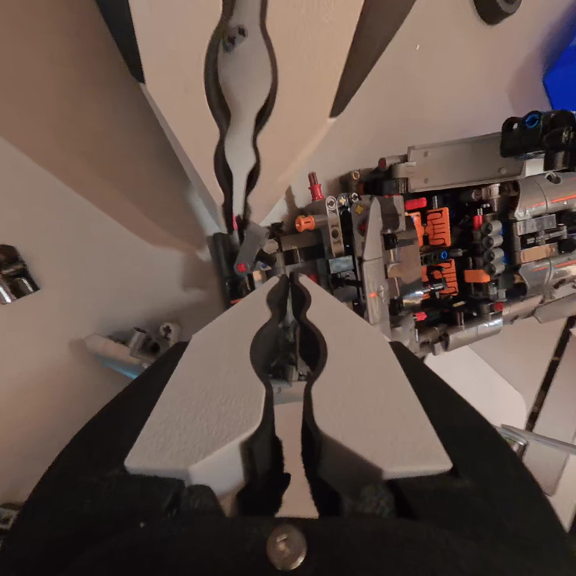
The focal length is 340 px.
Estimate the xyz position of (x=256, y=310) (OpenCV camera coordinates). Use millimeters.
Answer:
(-10, 8, 107)

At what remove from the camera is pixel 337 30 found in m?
0.099

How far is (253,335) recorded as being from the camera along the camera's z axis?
0.314ft

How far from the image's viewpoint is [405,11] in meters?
0.096

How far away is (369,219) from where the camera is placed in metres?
0.152

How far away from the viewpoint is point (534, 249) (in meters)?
0.199

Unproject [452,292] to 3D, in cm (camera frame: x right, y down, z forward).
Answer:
(10.6, 0.5, 22.0)

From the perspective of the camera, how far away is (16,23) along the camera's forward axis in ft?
0.479

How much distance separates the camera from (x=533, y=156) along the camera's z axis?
16.4 centimetres

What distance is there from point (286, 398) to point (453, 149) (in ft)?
0.517

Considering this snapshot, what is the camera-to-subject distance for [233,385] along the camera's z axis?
8.0 cm

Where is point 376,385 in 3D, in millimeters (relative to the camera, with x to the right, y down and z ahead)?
(21, 24, 80)

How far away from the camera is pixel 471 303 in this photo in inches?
8.68

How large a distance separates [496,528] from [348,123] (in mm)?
222
